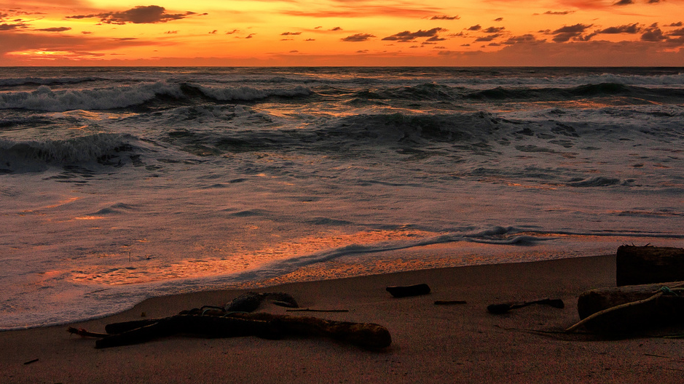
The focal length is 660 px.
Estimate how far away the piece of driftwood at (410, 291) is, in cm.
430.9
